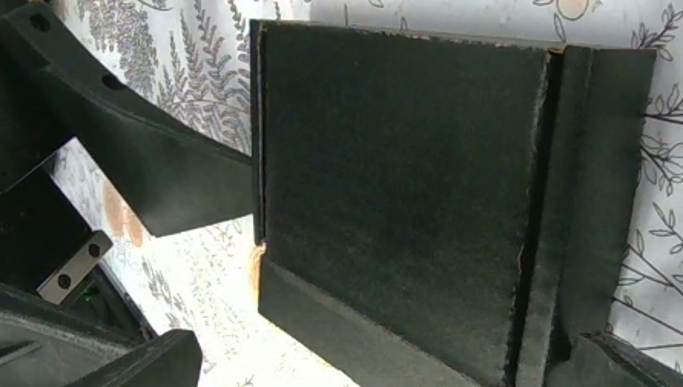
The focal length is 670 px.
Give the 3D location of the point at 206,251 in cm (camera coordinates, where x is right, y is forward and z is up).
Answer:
(-7.0, 35.1, -3.1)

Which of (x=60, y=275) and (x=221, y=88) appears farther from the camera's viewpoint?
(x=221, y=88)

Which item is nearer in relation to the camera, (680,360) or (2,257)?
(680,360)

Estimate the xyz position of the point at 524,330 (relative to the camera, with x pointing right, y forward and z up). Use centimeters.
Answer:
(4.2, 14.6, -3.1)

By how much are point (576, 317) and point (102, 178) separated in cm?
40.4

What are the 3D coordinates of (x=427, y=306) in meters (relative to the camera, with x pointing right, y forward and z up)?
(0.022, 0.170, -0.029)

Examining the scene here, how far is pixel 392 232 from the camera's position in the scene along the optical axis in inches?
7.02

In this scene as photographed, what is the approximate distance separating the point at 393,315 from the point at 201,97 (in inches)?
7.22

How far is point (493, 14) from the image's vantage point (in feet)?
0.579

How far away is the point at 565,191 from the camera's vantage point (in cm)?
13.5

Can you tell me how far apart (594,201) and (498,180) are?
0.069ft

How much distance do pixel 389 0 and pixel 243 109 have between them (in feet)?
0.350

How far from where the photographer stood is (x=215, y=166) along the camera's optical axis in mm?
254

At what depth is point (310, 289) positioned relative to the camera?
216 mm

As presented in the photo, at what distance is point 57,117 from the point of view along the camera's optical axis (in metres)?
0.269

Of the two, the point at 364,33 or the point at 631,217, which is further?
the point at 364,33

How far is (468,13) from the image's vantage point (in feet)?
0.603

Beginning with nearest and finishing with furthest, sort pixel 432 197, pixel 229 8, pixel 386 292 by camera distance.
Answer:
pixel 432 197 → pixel 386 292 → pixel 229 8

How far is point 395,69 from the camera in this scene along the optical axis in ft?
0.555

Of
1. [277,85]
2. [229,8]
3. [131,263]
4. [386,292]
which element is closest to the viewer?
[386,292]

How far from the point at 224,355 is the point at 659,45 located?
0.277 metres

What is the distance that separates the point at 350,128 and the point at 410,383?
7.3 cm

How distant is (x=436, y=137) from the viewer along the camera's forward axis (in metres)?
0.159
